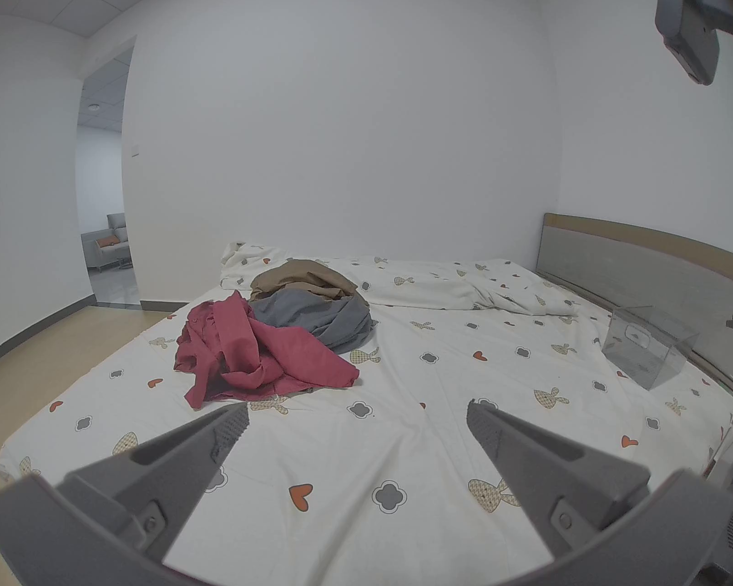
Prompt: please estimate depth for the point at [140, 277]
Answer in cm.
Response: 143

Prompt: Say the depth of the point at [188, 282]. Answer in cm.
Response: 144

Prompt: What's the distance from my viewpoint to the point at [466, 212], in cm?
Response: 133

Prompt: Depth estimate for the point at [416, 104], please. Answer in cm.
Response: 111

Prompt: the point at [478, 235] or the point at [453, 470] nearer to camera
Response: point at [453, 470]

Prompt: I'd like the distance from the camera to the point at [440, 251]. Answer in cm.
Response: 139

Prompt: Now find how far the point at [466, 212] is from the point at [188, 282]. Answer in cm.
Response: 194

